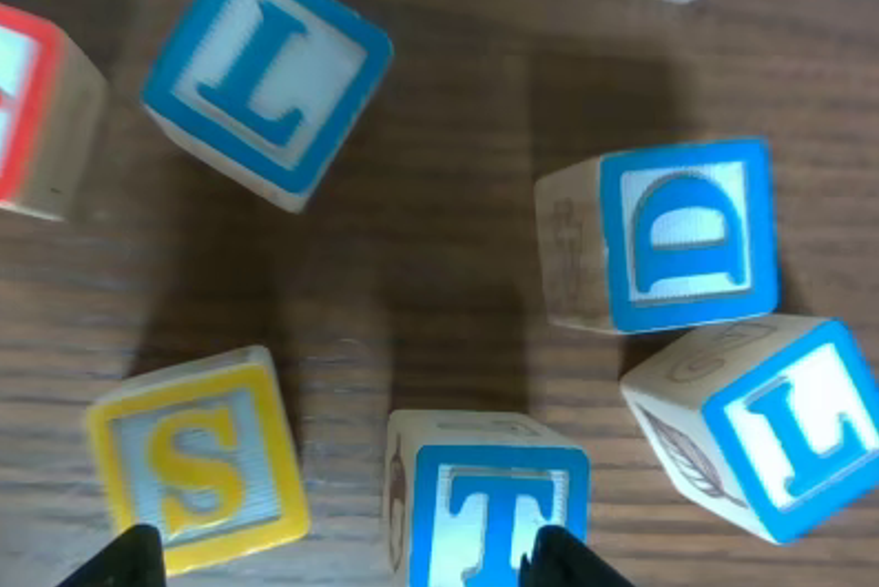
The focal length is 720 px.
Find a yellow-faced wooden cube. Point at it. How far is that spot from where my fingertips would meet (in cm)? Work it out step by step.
Where the fingertips would meet: at (331, 568), depth ≈ 9.5 cm
Yellow-faced wooden cube: at (189, 426), depth ≈ 11.5 cm
Forward = object depth - fingertip depth = 11.5 - 9.5 = 2.0 cm
Right of the fingertips ≈ -2.3 cm
Down from the fingertips ≈ -1.6 cm
Straight-line distance = √(forward² + right² + down²) = √(2.0² + (-2.3)² + (-1.6)²) = 3.4 cm
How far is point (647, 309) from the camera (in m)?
0.121
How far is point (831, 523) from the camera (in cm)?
15.9
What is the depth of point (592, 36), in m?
0.149
